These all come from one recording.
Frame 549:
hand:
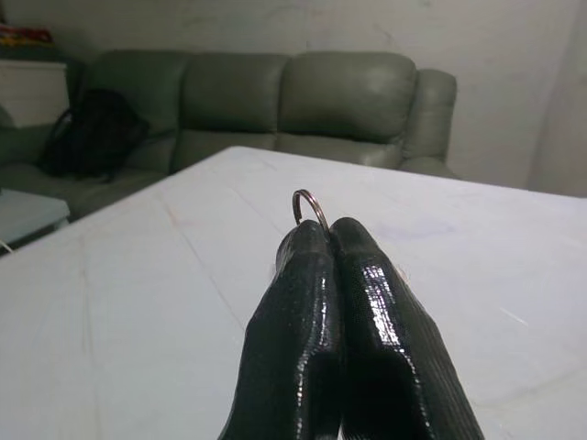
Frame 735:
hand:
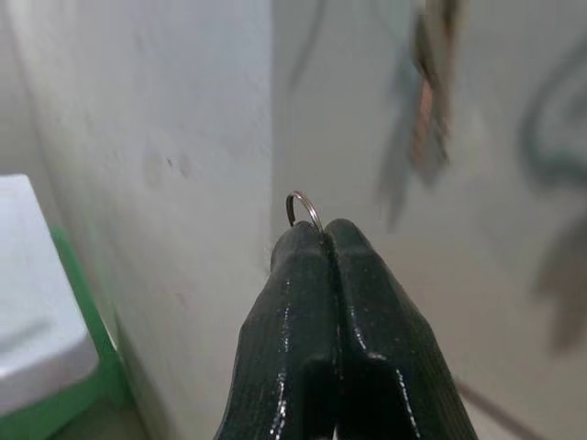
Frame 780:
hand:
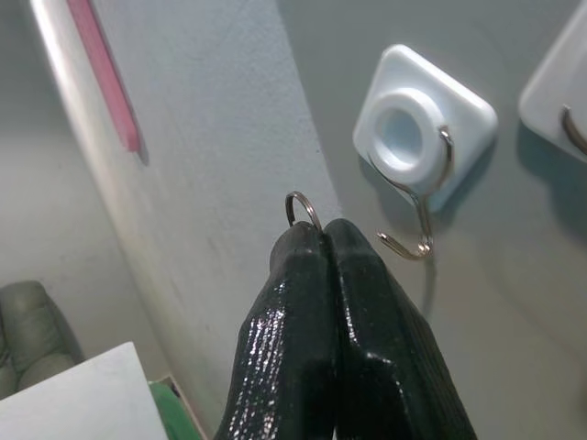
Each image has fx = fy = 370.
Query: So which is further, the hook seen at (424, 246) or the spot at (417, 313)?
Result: The hook seen at (424, 246).
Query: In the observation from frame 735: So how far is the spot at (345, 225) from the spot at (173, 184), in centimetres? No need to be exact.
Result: 33cm.
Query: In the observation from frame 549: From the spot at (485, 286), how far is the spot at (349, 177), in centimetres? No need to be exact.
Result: 44cm.
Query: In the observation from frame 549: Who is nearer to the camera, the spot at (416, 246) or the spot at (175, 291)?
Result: The spot at (175, 291).
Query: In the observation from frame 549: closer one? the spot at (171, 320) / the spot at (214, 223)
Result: The spot at (171, 320).
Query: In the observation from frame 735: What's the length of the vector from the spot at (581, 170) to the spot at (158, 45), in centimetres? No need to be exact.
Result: 34cm.
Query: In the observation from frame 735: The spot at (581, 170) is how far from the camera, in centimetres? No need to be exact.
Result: 10cm.
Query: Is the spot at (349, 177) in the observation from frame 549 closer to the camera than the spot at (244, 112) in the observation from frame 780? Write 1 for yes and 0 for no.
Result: 0
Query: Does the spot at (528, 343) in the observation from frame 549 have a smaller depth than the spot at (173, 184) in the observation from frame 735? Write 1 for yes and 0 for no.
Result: 1
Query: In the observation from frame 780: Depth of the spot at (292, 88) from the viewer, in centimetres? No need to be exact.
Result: 17cm.
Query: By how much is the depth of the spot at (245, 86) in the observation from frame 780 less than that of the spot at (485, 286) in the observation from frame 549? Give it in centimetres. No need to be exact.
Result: 17cm.
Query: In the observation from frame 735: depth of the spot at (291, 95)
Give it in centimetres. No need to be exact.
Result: 20cm.
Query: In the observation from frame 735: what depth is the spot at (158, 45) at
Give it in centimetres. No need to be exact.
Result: 33cm.
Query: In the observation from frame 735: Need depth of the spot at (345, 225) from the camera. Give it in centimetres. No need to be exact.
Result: 10cm.
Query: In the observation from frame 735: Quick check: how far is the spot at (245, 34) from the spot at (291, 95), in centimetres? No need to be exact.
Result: 6cm.
